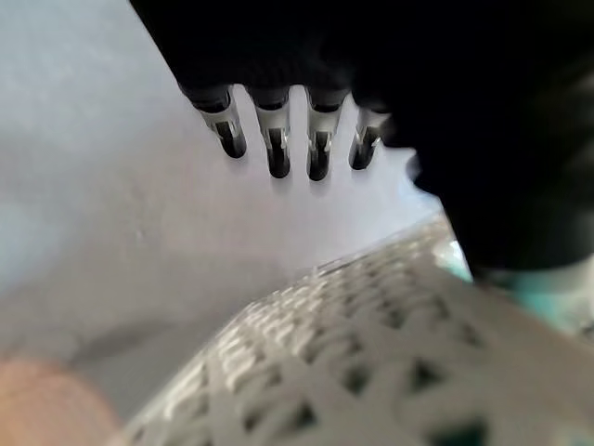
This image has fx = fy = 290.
### What's the range from the camera to the point at (578, 55)?
a) 7.1 centimeters
b) 11.2 centimeters
a

### Estimate depth: the point at (446, 255).
a) 9.3 centimeters
b) 34.3 centimeters
c) 65.8 centimeters
d) 17.8 centimeters
d

### Give the 3D distance separating the point at (127, 111) and the point at (578, 55).
a) 27.8 centimeters
b) 48.5 centimeters
c) 147.5 centimeters
d) 84.6 centimeters
b

### Between the point at (17, 352) and the point at (276, 56), which is further from where the shot was taken?
a) the point at (17, 352)
b) the point at (276, 56)
a

### What's the camera depth reading for the point at (15, 107)?
a) 5.9 centimeters
b) 41.3 centimeters
c) 21.6 centimeters
d) 11.3 centimeters
b

### distance from camera to the point at (127, 111)?
a) 89.3 centimeters
b) 41.0 centimeters
b

### What's the distance to the point at (384, 188) from the camera position?
a) 197.6 centimeters
b) 90.5 centimeters
c) 41.4 centimeters
c

### How far are the point at (446, 255) and the point at (384, 188) from each other?
a) 12.2 centimeters
b) 25.3 centimeters
c) 52.5 centimeters
d) 109.1 centimeters
b

